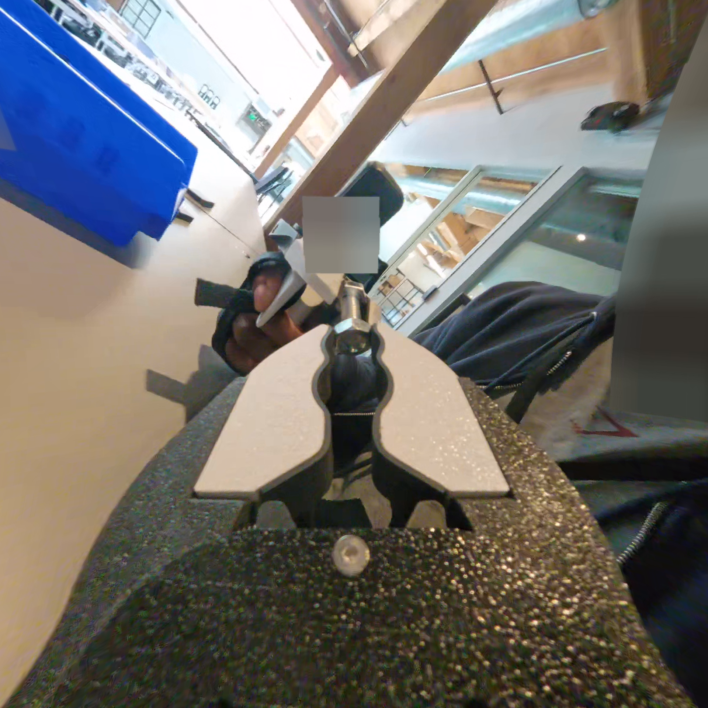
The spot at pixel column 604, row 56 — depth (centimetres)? about 229cm
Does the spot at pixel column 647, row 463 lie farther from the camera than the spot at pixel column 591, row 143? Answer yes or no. no
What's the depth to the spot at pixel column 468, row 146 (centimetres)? about 322cm
